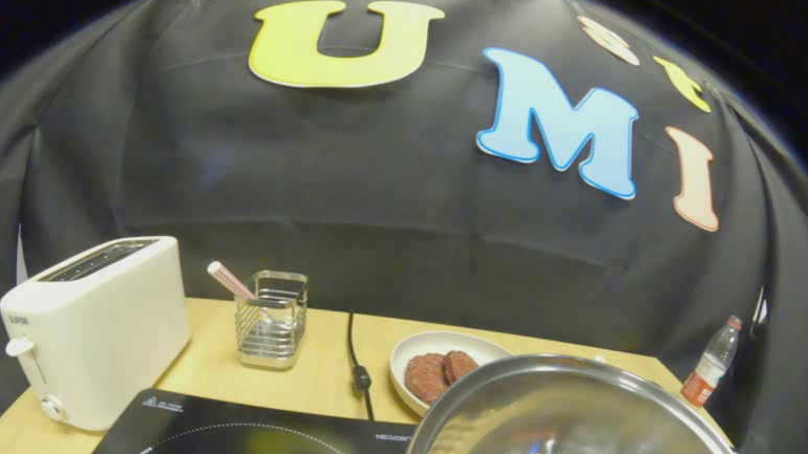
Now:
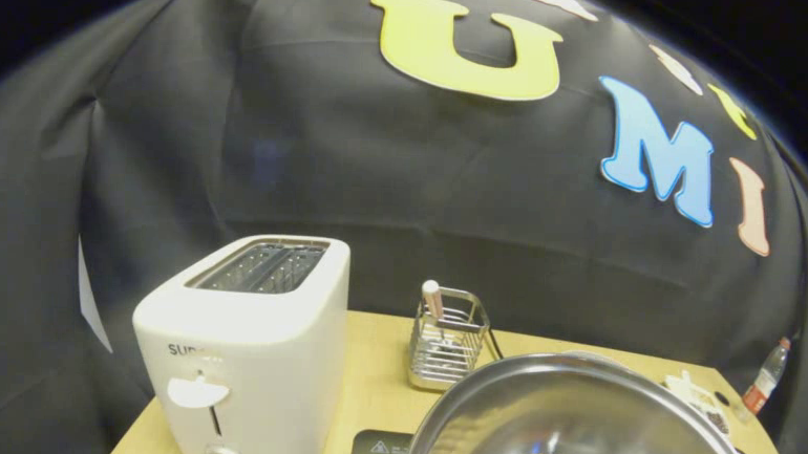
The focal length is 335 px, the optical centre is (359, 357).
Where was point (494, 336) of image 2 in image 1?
[351, 318]
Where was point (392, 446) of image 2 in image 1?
[161, 403]
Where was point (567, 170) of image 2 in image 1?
[438, 148]
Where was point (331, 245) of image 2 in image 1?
[158, 241]
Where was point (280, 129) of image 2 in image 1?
[163, 144]
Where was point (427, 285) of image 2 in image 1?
[215, 268]
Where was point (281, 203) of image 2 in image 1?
[165, 209]
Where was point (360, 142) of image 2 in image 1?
[224, 147]
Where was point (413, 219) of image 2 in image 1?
[274, 212]
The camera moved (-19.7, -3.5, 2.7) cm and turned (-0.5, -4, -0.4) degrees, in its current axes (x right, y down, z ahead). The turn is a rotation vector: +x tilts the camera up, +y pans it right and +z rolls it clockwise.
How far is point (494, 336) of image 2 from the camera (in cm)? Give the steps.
Match in image 1: (351, 318)
Lens distortion: small
With the camera's turn undone = (351, 318) rotated by (0.5, 4, 0.4) degrees = (375, 315)
Disparity in x = 375 - 494 = -119 px
Pixels from centre = 375 - 359 = 16 px
Depth = (focal length * move right - pixels from centre * move ahead) / disparity = (335 * (-19.7) - 16 * 2.7) / (-119) = (-6599.5 - 43.2) / (-119) = -6642.7 / (-119) = 55.8 cm
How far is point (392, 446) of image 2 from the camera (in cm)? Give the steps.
Match in image 1: (161, 403)
Lens distortion: too large to triangulate
Depth ≈ 26.4 cm
